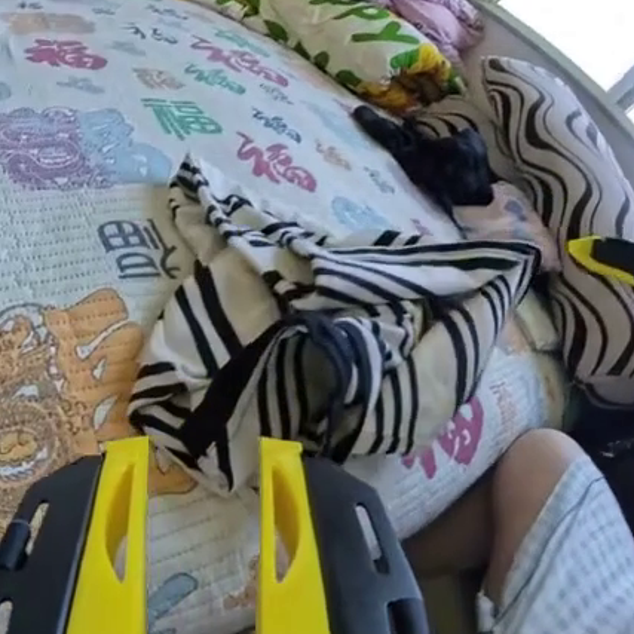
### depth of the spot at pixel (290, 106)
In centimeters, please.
82.9 centimeters

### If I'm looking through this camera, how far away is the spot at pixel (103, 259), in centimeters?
33.4 centimeters

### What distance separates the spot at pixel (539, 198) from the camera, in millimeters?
1028 millimeters

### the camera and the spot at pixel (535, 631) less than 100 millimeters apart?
No

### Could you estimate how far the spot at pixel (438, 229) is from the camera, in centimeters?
87.1 centimeters

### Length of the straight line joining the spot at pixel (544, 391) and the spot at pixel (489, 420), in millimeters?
306 millimeters

